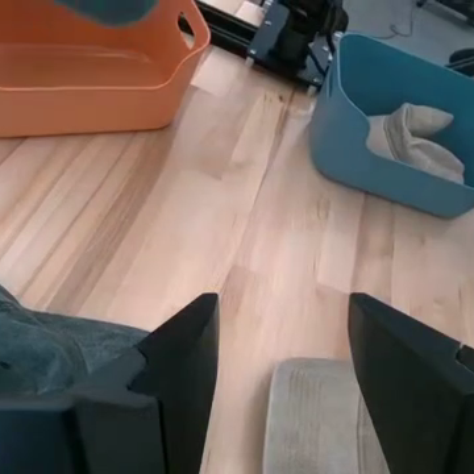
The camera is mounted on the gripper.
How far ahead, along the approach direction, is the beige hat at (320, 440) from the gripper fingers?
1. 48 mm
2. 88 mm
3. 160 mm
3
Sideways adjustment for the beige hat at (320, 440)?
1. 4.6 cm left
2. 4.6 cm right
2
